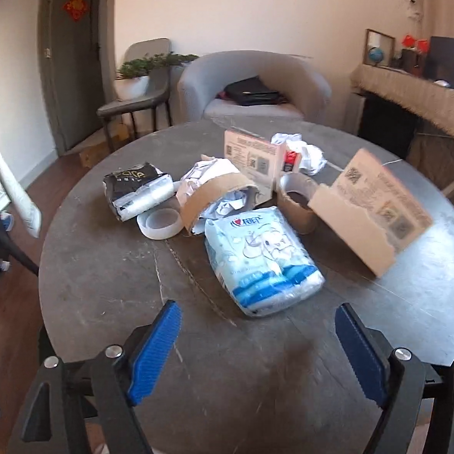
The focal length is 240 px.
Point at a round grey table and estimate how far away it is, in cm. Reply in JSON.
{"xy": [104, 278], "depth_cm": 13.8}
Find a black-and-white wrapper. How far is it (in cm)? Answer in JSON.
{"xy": [135, 190], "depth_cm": 16.0}
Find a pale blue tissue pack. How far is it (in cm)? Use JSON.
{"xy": [264, 260], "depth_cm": 13.2}
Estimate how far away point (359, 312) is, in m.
0.131
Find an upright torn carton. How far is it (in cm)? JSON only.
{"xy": [253, 158], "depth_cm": 20.5}
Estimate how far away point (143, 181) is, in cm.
16.9
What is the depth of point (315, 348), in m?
0.115
